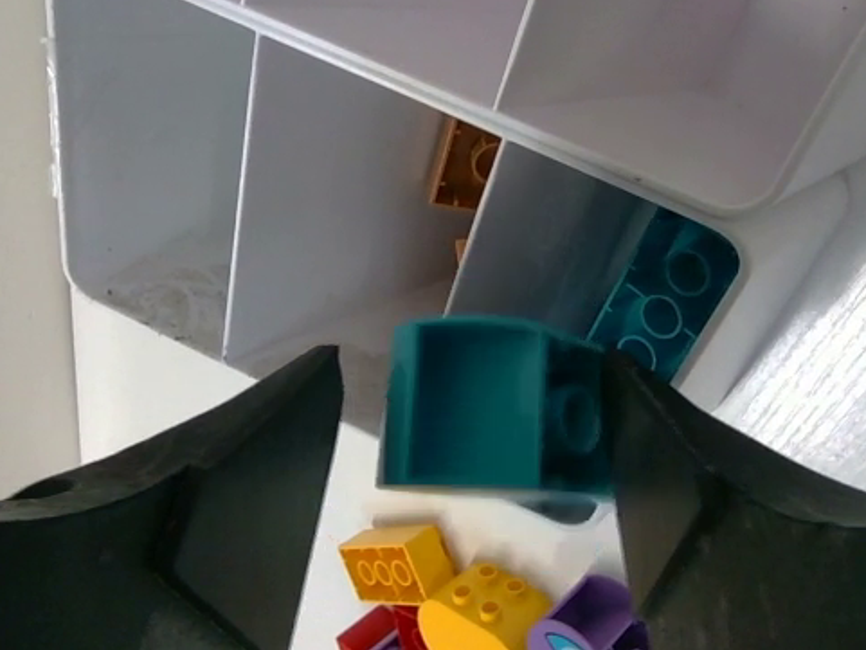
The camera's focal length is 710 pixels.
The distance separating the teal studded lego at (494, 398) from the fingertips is 19 mm.
